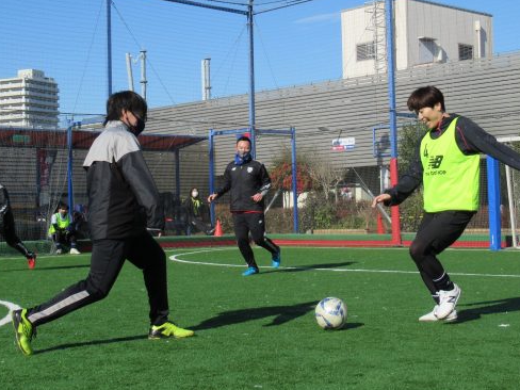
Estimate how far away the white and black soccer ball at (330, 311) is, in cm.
681.6
